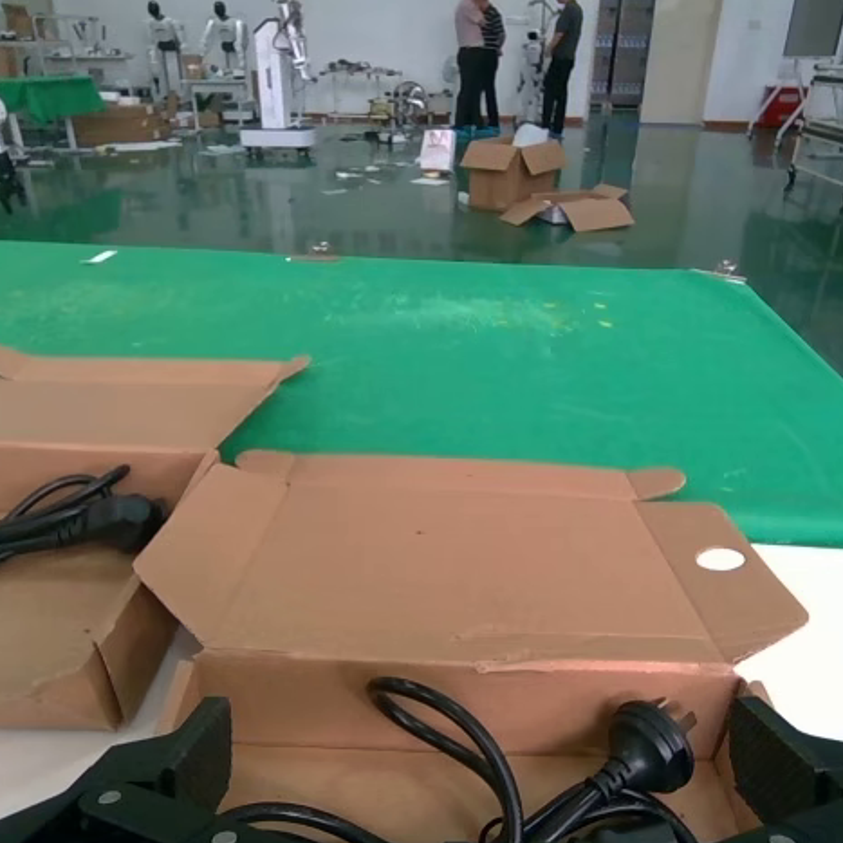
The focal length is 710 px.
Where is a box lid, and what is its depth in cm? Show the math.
Pixel: (481, 564)
Opposite edges: (147, 549), (773, 577)
Span in the image = sqrt((773 - 147)^2 + (577 - 549)^2) = 627 px
Physical span ≈ 31.2 cm
Depth = focal length * physical span / span in the image = 710 * 31.2 / 627 = 35.3 cm
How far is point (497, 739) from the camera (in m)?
0.317
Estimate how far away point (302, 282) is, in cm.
87.9
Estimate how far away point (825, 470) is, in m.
0.503
